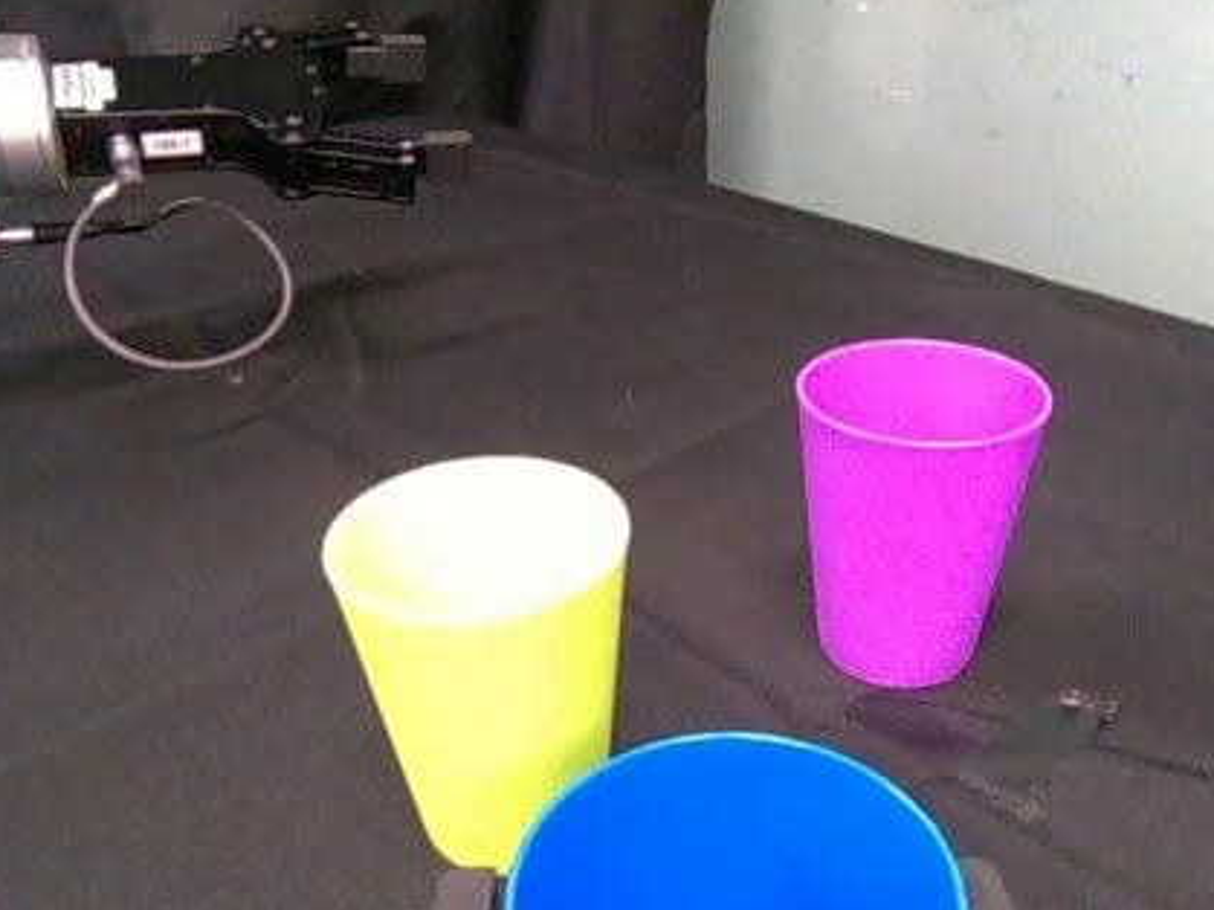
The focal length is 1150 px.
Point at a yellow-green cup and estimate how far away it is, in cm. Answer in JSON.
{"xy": [476, 572], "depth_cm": 26.8}
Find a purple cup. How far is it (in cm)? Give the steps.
Pixel: (876, 398)
Endpoints: (925, 340), (925, 685)
Apparent size = 685 - 340 = 345 px
True size: about 9.6 cm
Distance from the camera = focal length * true size / apparent size = 1150 * 9.6 / 345 = 32.0 cm
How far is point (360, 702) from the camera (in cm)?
31.9
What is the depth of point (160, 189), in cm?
75.9
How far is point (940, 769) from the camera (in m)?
0.288
